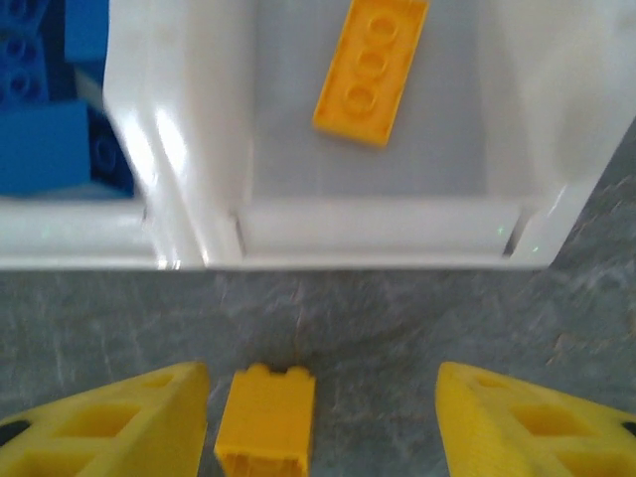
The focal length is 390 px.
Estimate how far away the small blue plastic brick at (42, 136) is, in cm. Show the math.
Actual size: about 3.2 cm
Opposite edges: (41, 105), (45, 190)
Size in the image = sqrt((45 - 41)^2 + (190 - 105)^2) = 85 px
Depth = focal length * actual size / size in the image = 390 * 3.2 / 85 = 14.7 cm
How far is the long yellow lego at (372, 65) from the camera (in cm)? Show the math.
Actual size: about 3.1 cm
Opposite edges: (335, 54), (406, 76)
Size in the image = sqrt((406 - 335)^2 + (76 - 54)^2) = 74 px
Depth = focal length * actual size / size in the image = 390 * 3.1 / 74 = 16.3 cm
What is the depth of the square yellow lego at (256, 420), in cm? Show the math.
Actual size: about 3.2 cm
Opposite edges: (222, 419), (312, 424)
Size in the image = sqrt((312 - 222)^2 + (424 - 419)^2) = 90 px
Depth = focal length * actual size / size in the image = 390 * 3.2 / 90 = 13.9 cm
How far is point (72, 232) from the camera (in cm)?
13.1
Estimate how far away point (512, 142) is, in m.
0.139
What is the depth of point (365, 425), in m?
0.157
